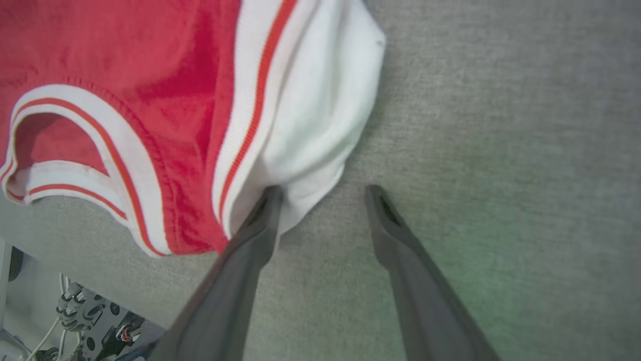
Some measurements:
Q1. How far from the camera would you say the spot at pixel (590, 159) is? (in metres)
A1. about 0.068 m

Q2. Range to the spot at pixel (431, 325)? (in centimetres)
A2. about 6.0 cm

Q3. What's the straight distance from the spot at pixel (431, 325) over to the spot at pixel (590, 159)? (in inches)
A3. about 2.6 in

